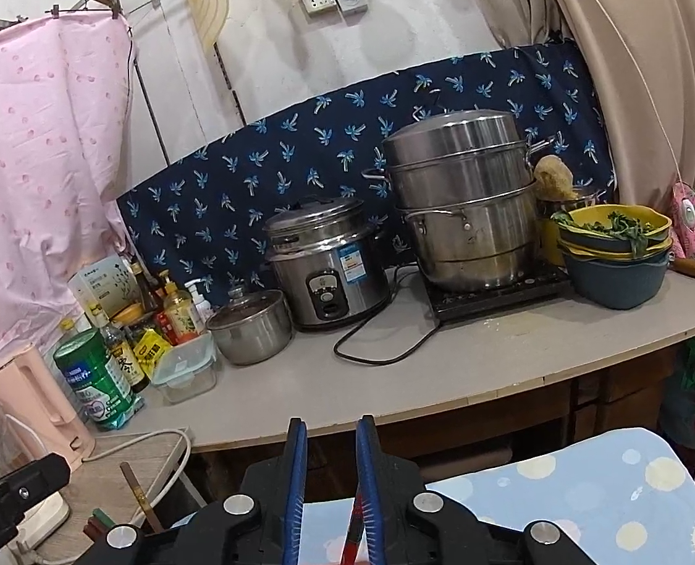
Prompt: How much distance separates the camera from the spot at (x=650, y=249)?
[A] 49 centimetres [B] 24 centimetres
Response: A

Prompt: Distance from camera: which is greater, the spot at (x=348, y=151) or the red chopstick at (x=349, y=564)?
[A] the spot at (x=348, y=151) [B] the red chopstick at (x=349, y=564)
Response: A

Prompt: From where this photo was taken, how far away is the spot at (x=520, y=554)?
[A] 6 centimetres [B] 12 centimetres [C] 8 centimetres
Response: A

Prompt: How far is the spot at (x=299, y=251) away from the red chopstick at (x=349, y=564)?
[A] 112 centimetres [B] 65 centimetres
Response: B

Prompt: How far is it from the spot at (x=650, y=249) over to the spot at (x=88, y=544)?
[A] 161 centimetres [B] 272 centimetres [C] 95 centimetres
Response: C

Prompt: Is it more than 50 centimetres from the camera to the spot at (x=374, y=179)?
[A] No [B] Yes
Response: B

Prompt: Report the depth value at the spot at (x=299, y=251).
[A] 78 centimetres [B] 134 centimetres [C] 46 centimetres
Response: A

Prompt: Let me check the distance from the spot at (x=520, y=554) to the spot at (x=374, y=179).
[A] 29 centimetres [B] 16 centimetres [C] 54 centimetres [D] 99 centimetres
Response: D

